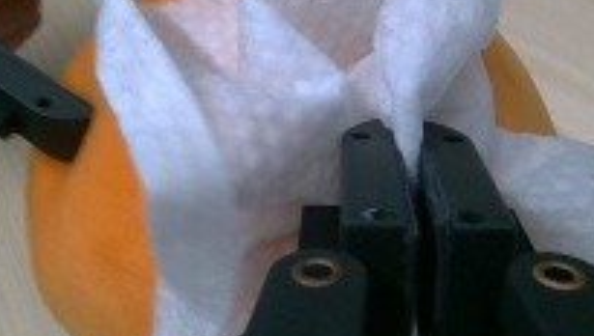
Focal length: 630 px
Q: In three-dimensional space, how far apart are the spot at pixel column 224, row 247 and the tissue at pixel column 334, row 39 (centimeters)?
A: approx. 5.3 cm
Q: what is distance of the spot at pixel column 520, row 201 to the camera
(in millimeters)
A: approx. 104 mm
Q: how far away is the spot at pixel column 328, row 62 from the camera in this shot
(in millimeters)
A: approx. 121 mm
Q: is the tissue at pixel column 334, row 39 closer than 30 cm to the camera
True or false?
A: true
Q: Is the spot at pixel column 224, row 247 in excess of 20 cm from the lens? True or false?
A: false
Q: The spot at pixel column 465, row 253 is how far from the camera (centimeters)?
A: approx. 7.2 cm
